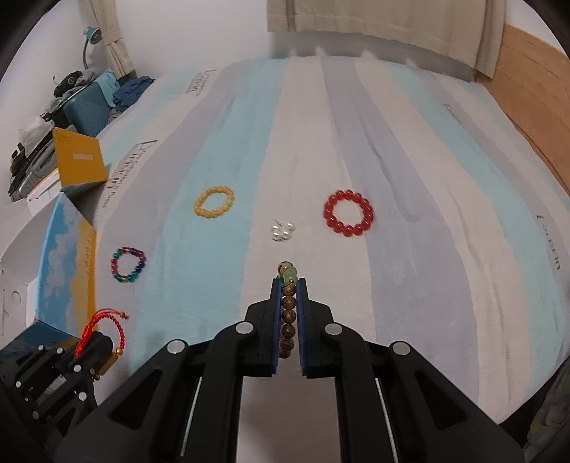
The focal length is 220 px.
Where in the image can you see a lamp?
(91, 36)

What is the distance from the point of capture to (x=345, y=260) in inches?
10.13

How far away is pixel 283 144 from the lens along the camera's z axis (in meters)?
0.408

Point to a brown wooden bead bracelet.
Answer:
(287, 316)

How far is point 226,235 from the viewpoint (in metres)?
0.286

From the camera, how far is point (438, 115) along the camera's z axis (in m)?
0.520

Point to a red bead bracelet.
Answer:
(349, 217)

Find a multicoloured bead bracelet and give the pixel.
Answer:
[129, 264]

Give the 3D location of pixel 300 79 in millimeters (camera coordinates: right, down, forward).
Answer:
(34, -545, 648)

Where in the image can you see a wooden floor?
(534, 99)

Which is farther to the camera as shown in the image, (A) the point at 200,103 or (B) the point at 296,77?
(B) the point at 296,77

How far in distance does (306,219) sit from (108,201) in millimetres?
417

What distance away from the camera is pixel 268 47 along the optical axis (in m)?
0.803

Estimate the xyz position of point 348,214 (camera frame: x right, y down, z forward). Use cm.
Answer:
(8.0, -2.5, 29.7)

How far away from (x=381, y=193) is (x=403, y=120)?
1.084 feet

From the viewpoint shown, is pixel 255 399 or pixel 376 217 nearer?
pixel 255 399

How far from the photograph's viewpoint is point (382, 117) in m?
0.480

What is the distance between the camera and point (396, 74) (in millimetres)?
695

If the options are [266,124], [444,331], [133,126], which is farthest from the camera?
[133,126]

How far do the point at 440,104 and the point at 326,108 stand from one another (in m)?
0.509

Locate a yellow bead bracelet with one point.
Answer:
[214,201]

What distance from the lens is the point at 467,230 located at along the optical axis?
26.8cm
